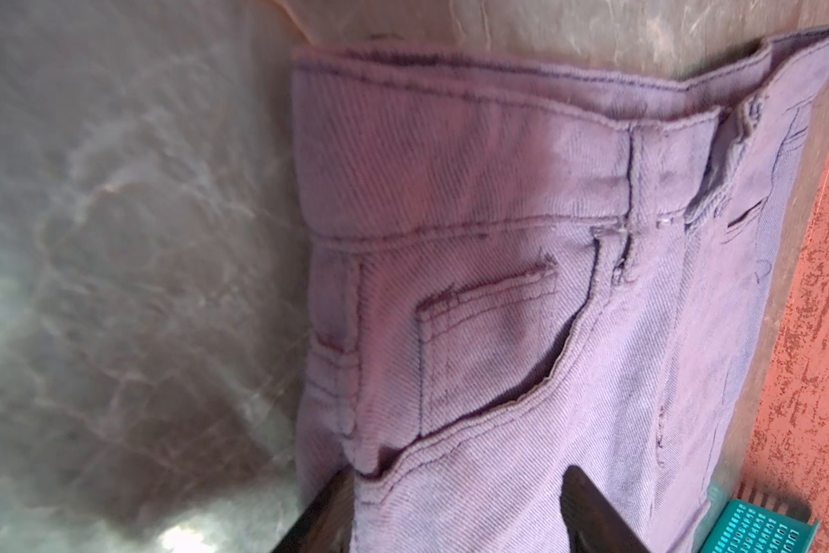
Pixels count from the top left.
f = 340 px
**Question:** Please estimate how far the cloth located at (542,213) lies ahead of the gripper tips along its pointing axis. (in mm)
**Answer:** 47 millimetres

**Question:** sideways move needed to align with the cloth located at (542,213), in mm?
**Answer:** right: 27 millimetres

